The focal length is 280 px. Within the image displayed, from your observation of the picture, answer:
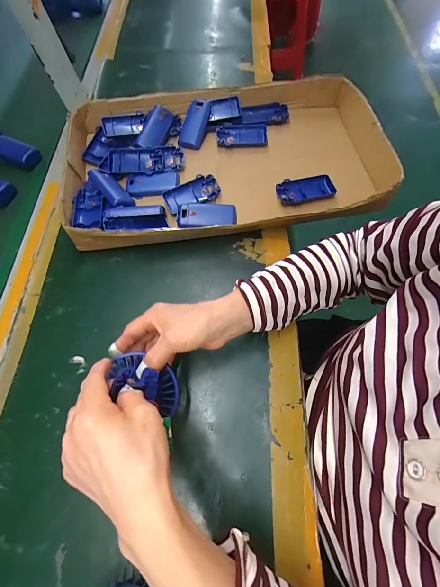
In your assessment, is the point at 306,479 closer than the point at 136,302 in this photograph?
Yes

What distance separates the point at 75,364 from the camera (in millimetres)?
378

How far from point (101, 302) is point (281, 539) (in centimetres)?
35.9

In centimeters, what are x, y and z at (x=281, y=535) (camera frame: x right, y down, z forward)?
(6.4, 25.1, 29.4)

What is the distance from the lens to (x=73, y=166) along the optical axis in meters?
0.483

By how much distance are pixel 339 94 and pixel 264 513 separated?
697mm

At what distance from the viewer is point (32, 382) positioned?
1.204ft

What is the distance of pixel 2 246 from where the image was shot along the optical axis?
48.3cm

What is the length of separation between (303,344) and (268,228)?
0.208 metres

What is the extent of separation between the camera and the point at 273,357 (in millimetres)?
367

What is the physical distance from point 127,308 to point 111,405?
21.2cm

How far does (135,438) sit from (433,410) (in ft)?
0.660

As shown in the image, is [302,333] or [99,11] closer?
[302,333]

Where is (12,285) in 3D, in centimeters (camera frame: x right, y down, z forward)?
(-31.4, -1.2, 42.3)

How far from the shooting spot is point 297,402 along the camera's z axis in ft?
1.127

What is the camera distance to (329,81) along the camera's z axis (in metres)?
0.542

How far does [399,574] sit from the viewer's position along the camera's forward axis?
183 millimetres

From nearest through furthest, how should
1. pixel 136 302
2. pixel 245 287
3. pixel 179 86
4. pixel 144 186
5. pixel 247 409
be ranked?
1. pixel 245 287
2. pixel 247 409
3. pixel 136 302
4. pixel 144 186
5. pixel 179 86

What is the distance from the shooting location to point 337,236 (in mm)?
349

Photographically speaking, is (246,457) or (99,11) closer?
(246,457)

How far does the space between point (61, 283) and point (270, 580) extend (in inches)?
16.63

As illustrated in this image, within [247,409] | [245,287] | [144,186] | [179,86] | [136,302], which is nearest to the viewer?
[245,287]

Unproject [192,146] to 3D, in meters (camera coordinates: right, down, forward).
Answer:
(-0.055, -0.287, 0.544)
